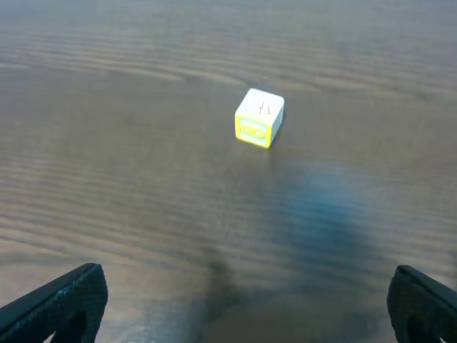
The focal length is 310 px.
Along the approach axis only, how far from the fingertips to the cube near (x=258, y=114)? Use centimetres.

15.9 cm.

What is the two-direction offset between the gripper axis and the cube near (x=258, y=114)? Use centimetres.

Right by 1.0 cm, up by 0.8 cm.

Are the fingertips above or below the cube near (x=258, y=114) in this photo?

Below.

